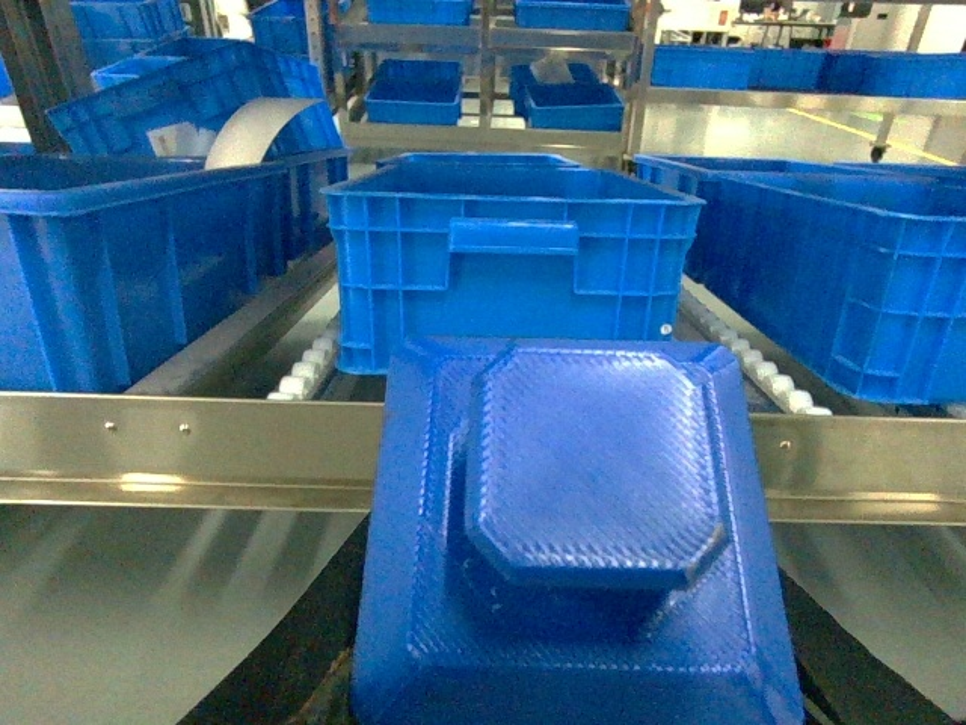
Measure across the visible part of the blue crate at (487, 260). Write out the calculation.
Actual size ≈ 28.7 cm
Endpoints: (340, 272), (689, 245)
Size in pixels = sqrt((689 - 340)^2 + (272 - 245)^2) = 350 px
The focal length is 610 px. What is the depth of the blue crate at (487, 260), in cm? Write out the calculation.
Depth = focal length * actual size / size in pixels = 610 * 28.7 / 350 = 50.0 cm
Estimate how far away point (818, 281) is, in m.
0.578
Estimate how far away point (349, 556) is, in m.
0.076
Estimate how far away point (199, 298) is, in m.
0.599
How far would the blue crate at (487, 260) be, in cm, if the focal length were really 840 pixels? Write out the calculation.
Depth = focal length * actual size / size in pixels = 840 * 28.7 / 350 = 68.9 cm
